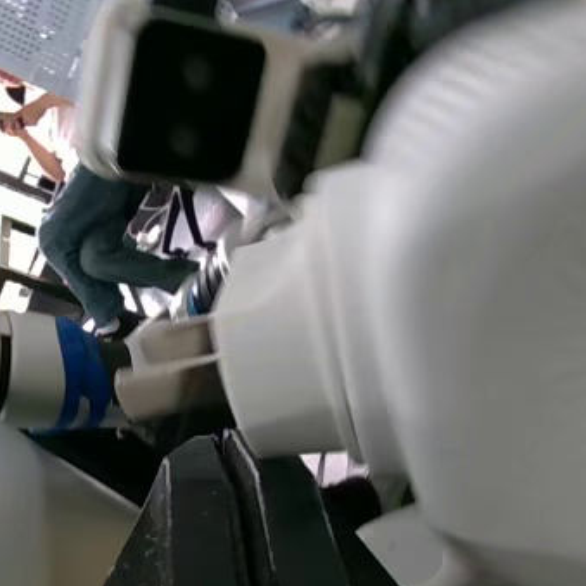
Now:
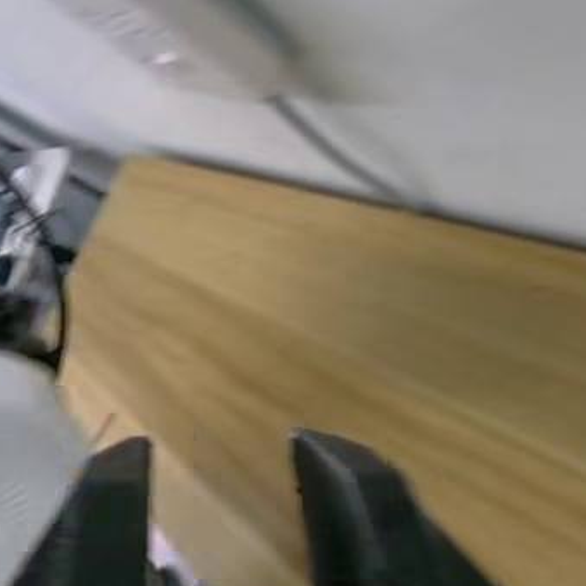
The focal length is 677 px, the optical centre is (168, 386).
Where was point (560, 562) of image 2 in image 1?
out of view
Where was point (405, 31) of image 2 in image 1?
out of view
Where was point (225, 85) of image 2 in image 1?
out of view
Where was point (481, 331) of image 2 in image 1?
out of view
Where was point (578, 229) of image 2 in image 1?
out of view
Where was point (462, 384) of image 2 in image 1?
out of view
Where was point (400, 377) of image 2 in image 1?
out of view
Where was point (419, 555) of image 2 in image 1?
on the gripper
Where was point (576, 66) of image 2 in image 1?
out of view
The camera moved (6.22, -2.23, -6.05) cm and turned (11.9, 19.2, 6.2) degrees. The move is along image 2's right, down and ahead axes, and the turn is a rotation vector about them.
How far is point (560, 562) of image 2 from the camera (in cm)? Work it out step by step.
In image 1: out of view, so can't triangulate
Estimated depth ≈ 31.6 cm
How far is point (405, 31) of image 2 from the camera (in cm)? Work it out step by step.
In image 1: out of view, so can't triangulate
Estimated depth ≈ 24.4 cm
